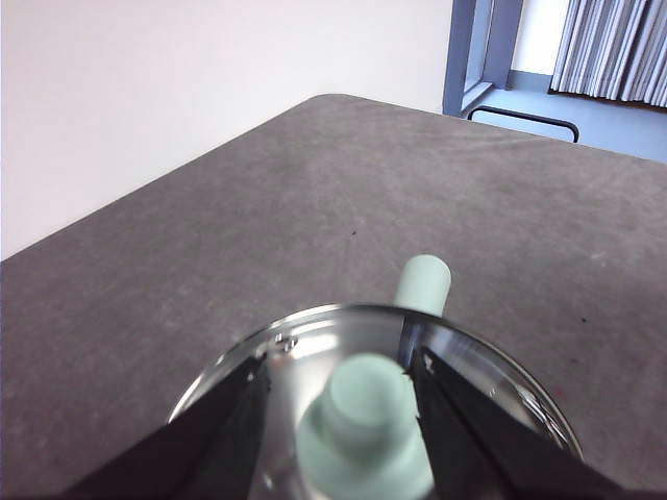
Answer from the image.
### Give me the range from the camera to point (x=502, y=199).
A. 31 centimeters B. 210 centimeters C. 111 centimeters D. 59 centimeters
D

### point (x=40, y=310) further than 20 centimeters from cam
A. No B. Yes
B

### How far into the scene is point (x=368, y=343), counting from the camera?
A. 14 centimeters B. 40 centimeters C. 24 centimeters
C

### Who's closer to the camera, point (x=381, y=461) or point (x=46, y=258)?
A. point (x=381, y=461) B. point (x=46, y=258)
A

